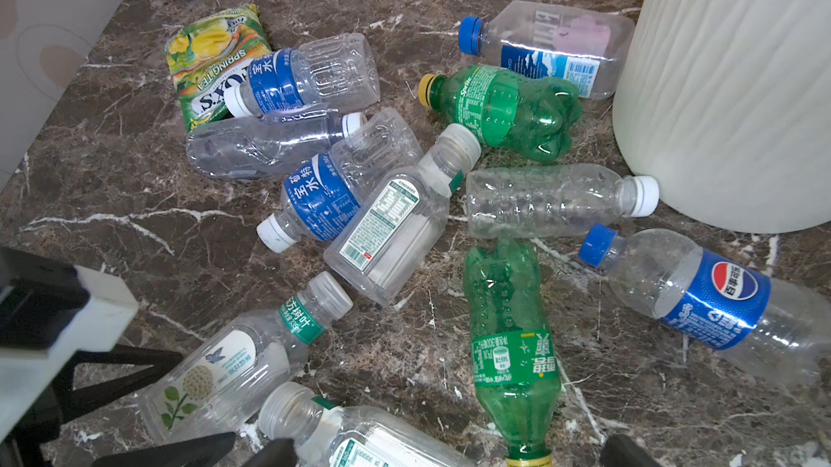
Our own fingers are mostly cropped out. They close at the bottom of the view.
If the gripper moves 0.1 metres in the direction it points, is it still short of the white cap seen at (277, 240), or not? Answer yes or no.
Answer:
Yes
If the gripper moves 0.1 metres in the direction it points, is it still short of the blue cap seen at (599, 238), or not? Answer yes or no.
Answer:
Yes
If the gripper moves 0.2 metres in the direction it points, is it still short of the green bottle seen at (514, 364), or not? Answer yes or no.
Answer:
No
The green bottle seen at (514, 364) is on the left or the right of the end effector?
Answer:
Should be right.
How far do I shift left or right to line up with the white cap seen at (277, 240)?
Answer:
For the white cap seen at (277, 240): 0.153 metres left.
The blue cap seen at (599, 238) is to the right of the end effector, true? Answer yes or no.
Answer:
Yes
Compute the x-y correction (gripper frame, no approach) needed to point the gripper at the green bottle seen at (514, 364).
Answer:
The sideways and vertical offset from the gripper's axis to the green bottle seen at (514, 364) is 0.044 metres right and 0.057 metres down.
